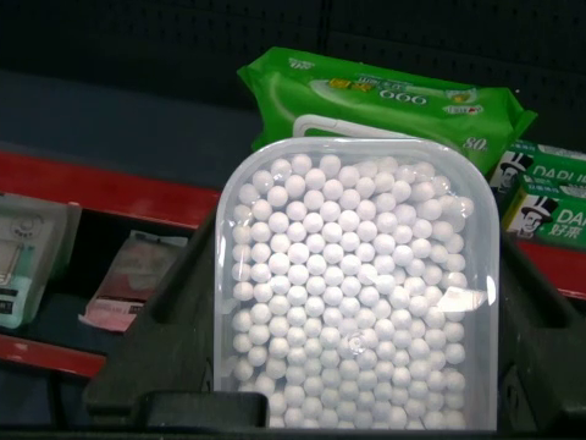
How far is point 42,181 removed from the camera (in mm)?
376

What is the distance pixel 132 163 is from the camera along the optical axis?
38.1 cm

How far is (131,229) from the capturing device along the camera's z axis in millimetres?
826

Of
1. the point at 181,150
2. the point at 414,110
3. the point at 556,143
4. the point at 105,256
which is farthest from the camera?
the point at 105,256

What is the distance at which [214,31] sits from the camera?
584 millimetres

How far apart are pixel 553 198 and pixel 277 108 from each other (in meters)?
0.233

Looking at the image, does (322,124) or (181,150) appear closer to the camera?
(322,124)

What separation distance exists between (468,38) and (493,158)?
1.044ft

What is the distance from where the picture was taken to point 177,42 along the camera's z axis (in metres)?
0.602

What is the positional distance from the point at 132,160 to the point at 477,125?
0.976 feet

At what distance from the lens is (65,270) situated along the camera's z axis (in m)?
0.771

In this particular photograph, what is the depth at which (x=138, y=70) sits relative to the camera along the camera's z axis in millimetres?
630

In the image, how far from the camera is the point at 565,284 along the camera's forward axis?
350 mm

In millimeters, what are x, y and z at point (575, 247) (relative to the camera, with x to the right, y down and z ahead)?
(247, 24, 341)

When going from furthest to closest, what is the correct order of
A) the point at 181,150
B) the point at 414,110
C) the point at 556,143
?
1. the point at 556,143
2. the point at 181,150
3. the point at 414,110

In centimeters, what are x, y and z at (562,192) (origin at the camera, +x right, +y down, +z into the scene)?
(22.2, -2.3, 32.2)

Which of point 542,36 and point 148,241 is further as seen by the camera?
point 148,241

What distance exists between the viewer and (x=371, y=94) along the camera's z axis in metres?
0.287

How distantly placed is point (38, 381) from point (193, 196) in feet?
2.007

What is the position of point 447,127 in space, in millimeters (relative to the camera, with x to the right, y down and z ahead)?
(107, -63, 274)

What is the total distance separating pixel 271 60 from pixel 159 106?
196 millimetres

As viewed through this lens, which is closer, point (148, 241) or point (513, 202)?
point (513, 202)

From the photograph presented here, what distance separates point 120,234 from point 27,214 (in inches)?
6.15
